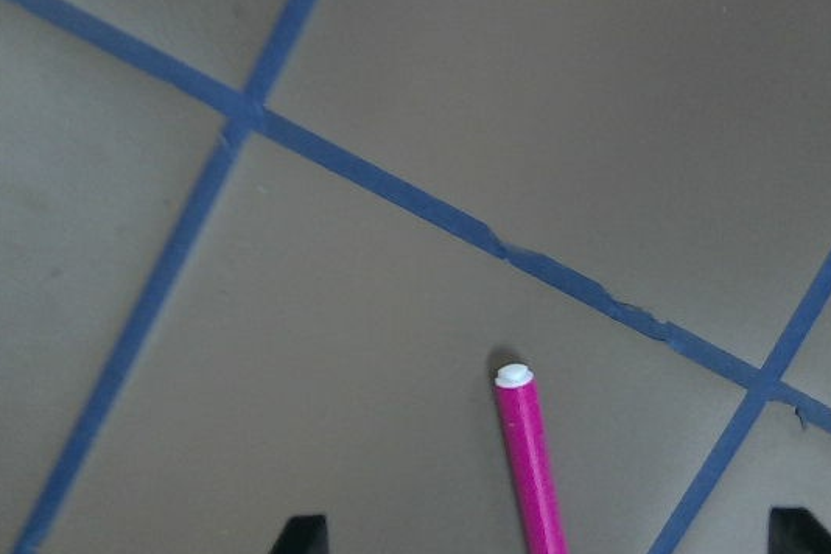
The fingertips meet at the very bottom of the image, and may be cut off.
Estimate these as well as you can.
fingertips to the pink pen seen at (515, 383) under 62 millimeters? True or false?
False.
